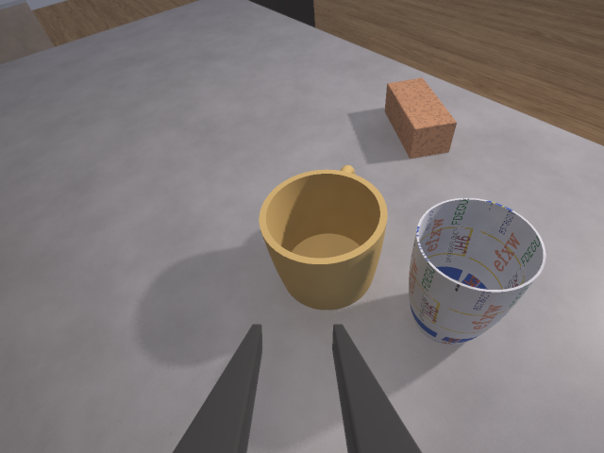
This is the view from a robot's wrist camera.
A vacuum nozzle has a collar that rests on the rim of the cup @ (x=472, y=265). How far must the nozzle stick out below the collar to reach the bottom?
8cm
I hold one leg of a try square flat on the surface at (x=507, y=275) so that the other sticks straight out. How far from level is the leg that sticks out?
4°
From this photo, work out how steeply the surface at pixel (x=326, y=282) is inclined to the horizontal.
87°
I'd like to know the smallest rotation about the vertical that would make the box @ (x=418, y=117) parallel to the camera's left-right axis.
83°
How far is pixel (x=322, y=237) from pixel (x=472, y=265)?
12cm
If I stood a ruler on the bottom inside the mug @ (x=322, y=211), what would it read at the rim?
7cm
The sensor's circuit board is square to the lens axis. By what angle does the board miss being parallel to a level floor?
41°
